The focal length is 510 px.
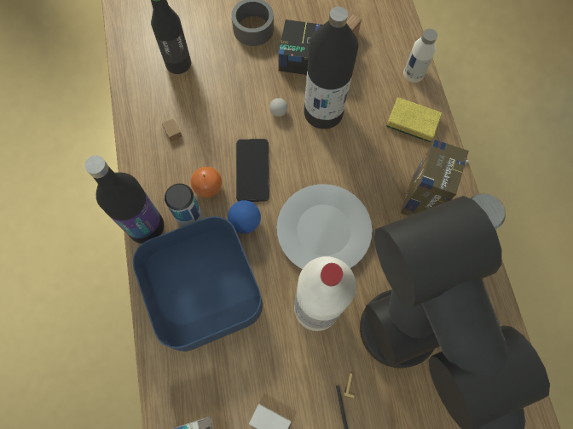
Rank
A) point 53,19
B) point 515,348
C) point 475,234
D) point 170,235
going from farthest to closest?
point 53,19 > point 170,235 > point 515,348 > point 475,234

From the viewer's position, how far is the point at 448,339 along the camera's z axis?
0.664 m

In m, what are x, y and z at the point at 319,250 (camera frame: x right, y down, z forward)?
(0.066, 0.073, 1.020)

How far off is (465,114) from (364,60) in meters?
0.874

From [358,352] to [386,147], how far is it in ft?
1.444

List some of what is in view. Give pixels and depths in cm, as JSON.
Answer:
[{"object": "sponge", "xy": [413, 119], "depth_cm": 109.7}, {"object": "phone", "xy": [252, 170], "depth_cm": 107.1}, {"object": "ball", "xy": [278, 107], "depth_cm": 108.9}]

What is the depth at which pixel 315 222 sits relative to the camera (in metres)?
1.039

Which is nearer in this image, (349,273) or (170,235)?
(349,273)

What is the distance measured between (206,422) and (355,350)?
0.301 meters

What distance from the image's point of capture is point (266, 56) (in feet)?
3.857

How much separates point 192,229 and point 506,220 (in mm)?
1228

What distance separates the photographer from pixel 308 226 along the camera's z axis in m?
1.036

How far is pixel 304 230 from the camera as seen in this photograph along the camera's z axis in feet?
3.391

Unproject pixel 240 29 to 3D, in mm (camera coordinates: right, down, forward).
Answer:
(-105, -419, 1142)

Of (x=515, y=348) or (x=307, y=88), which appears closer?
(x=515, y=348)

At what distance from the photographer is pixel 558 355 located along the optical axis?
1615 millimetres

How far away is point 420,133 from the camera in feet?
3.570

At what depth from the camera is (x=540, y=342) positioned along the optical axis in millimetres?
1628
